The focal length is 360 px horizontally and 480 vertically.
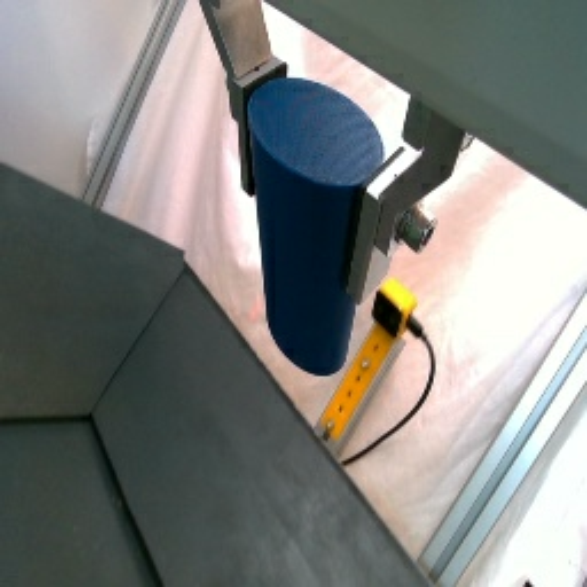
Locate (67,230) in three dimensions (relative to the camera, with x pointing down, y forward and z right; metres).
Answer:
(-0.061, 0.441, -0.271)

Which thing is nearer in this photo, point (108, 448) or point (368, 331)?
point (108, 448)

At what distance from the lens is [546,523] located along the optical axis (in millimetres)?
380

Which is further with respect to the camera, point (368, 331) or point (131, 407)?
point (368, 331)

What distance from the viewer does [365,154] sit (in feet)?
0.39

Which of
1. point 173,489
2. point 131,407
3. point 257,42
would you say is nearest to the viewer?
point 257,42

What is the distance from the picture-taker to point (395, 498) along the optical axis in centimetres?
47.5

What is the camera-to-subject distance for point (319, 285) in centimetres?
13.7

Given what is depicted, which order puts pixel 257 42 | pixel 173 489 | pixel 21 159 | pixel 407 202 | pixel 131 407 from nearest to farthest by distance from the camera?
pixel 407 202 < pixel 257 42 < pixel 173 489 < pixel 131 407 < pixel 21 159

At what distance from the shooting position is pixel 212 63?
0.79 m

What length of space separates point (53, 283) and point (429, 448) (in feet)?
1.61

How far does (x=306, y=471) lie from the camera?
1.370ft

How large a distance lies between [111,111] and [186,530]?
818 millimetres

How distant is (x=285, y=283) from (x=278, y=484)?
313 mm

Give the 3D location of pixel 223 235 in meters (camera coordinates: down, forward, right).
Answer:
(-0.085, 0.671, -0.118)

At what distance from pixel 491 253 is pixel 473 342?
0.307ft

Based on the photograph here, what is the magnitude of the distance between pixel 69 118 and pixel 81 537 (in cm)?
81.1

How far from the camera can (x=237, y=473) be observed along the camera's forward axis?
0.41 meters

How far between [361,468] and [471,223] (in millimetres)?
297

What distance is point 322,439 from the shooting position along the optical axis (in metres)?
0.49

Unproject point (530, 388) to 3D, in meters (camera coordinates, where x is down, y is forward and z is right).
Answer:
(0.077, 0.393, 0.270)

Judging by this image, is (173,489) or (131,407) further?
(131,407)

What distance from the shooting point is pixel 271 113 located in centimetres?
12.5
